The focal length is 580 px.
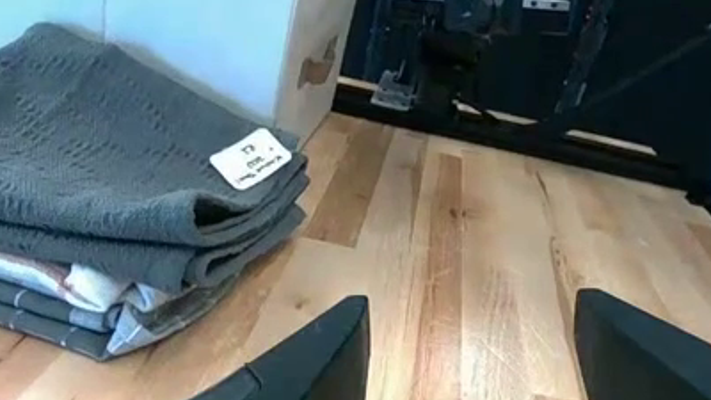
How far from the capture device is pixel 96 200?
0.308m

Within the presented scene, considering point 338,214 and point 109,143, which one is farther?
point 338,214

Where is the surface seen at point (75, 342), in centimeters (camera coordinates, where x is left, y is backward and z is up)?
(14.5, -31.9, -7.5)

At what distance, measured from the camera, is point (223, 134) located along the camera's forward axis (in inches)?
16.85

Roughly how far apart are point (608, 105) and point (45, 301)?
71.8 centimetres

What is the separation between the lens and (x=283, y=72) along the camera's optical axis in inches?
17.74

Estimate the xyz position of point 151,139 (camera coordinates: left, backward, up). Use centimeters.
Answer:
(13.8, -41.8, 4.1)

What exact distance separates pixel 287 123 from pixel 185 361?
0.774 ft

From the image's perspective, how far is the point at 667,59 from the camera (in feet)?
2.375

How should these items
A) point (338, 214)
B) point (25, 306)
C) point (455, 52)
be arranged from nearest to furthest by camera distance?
point (25, 306) < point (338, 214) < point (455, 52)

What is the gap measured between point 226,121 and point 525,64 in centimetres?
52.8

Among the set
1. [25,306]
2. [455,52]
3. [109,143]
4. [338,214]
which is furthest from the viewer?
[455,52]

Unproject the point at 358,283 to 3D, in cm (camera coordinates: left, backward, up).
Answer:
(-0.3, -41.6, -6.0)

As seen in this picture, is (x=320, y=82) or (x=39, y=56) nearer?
(x=39, y=56)

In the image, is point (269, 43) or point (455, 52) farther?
point (455, 52)

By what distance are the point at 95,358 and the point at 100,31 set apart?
0.258 meters

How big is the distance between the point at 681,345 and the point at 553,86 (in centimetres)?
80.4

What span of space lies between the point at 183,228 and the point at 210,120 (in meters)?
0.162

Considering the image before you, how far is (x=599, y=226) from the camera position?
1.860 feet

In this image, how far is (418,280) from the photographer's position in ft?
1.415

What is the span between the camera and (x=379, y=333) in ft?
1.213

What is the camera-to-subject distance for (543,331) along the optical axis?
15.53 inches

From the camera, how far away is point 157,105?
0.439 m
